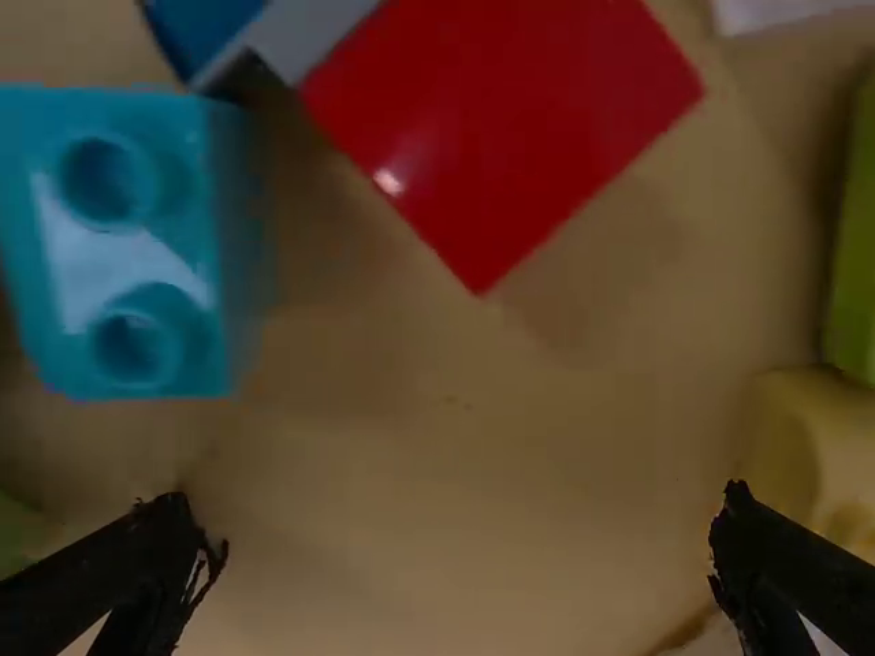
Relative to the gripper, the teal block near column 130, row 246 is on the left.
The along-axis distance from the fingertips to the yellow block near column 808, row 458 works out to 0.3 inches.
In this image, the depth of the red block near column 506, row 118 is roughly 2.2 inches.
